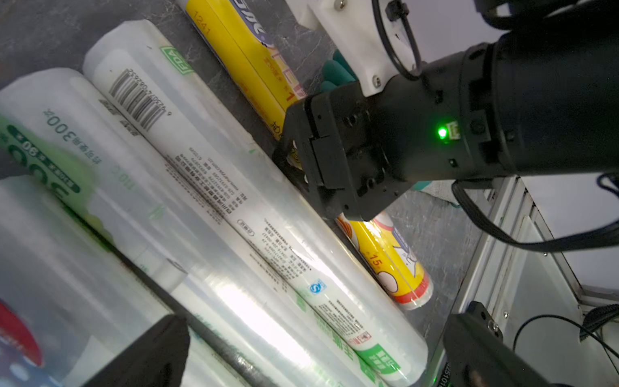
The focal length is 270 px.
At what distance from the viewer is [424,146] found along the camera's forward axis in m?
0.12

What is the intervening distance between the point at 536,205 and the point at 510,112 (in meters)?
0.47

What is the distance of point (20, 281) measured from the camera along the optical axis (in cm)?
12.3

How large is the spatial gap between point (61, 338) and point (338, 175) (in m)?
0.15

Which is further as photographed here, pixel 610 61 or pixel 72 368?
pixel 72 368

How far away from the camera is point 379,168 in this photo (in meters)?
0.14

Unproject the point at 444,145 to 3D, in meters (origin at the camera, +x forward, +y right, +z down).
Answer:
(0.109, 0.055, -0.019)

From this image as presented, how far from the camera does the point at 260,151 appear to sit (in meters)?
0.17

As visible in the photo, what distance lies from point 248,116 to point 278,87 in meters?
0.04

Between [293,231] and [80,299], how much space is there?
0.361ft

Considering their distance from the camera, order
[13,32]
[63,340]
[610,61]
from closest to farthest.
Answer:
[610,61] → [63,340] → [13,32]

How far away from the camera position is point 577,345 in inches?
18.41

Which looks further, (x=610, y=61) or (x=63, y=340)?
(x=63, y=340)

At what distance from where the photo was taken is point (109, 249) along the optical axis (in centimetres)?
14.8

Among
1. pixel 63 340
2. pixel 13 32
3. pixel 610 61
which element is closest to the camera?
pixel 610 61

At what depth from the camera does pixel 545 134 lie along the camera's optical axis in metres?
0.09

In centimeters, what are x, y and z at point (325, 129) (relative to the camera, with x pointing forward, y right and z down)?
(12.4, 0.7, -2.8)

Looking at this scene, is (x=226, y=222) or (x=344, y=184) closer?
(x=344, y=184)

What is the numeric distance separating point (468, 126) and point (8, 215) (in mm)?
195

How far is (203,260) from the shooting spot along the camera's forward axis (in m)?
0.16

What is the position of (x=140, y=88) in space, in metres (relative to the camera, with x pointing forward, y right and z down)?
(0.145, -0.092, -0.054)

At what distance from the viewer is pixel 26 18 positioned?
0.507 ft

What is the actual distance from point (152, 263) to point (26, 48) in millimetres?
140
